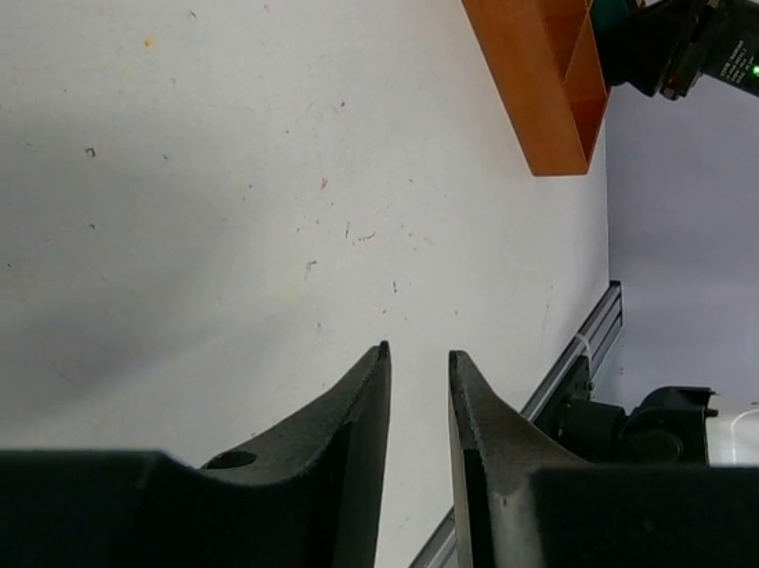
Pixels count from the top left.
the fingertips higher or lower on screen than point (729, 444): higher
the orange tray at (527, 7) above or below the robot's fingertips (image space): above
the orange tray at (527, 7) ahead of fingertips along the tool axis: 27.2 cm
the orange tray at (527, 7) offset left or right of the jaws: right: 5.7 cm
